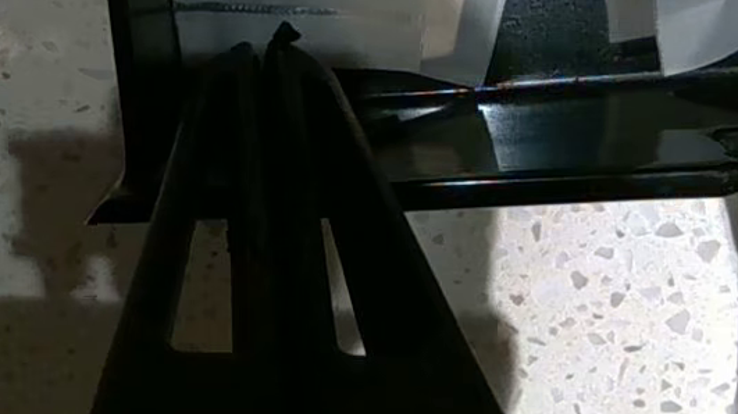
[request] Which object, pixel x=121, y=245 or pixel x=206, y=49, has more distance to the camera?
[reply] Pixel x=121, y=245
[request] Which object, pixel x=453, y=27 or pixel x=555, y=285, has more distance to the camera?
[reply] Pixel x=555, y=285
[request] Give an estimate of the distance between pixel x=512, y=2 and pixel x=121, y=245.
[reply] Around 8.8 centimetres
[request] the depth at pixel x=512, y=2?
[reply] Around 16.0 centimetres
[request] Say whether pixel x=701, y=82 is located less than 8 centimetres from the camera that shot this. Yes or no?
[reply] No
